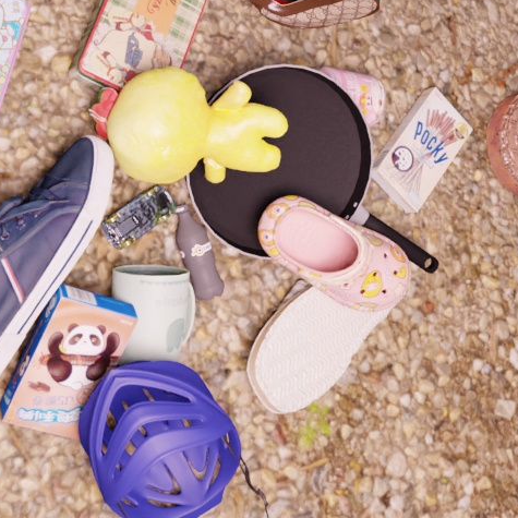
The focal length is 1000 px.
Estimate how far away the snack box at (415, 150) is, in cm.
129.0
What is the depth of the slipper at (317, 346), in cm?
118.0
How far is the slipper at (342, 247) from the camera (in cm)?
112.6
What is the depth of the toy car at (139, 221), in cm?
110.5
